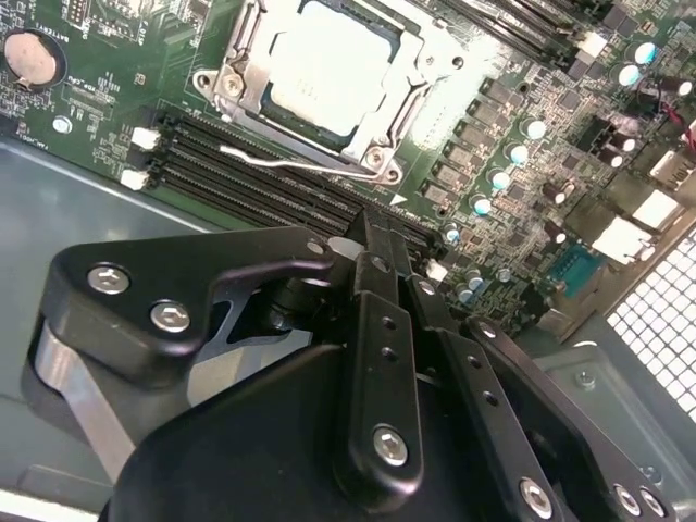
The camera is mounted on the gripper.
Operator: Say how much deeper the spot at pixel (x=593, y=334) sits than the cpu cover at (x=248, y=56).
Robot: It's 3.0 cm deeper.
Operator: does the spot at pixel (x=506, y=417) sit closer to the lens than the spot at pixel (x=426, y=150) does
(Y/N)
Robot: Y.
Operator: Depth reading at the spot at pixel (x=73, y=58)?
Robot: 18.2 cm.
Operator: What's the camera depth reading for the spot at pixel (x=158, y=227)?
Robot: It's roughly 19.9 cm from the lens.
